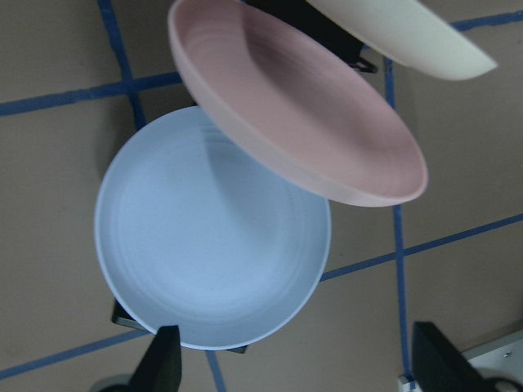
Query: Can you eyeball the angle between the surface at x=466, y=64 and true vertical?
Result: 36 deg
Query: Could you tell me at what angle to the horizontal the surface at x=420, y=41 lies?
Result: 60 deg
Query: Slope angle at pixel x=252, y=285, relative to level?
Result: 39 deg
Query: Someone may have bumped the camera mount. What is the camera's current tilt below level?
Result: 67 deg
